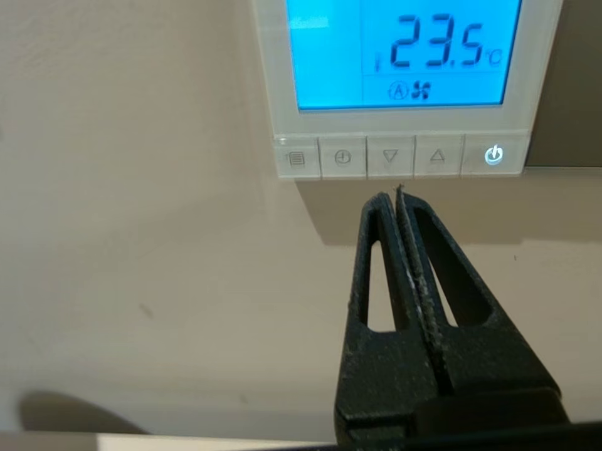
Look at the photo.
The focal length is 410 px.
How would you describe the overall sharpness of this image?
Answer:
Somewhat soft and slightly blurry.
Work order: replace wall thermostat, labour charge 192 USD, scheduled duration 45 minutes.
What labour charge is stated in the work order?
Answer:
192 USD
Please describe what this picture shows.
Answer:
A black two-fingered gripper points towards a white control panel with a lit blue display and a row of buttons, mounted on a pale surface.
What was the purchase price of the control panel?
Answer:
The price cannot be determined from the photo.
Report the depth value at the down-arrow button at (390, 156). Roughly is fine. Reply in plain English.
Answer:
13 centimeters or so.
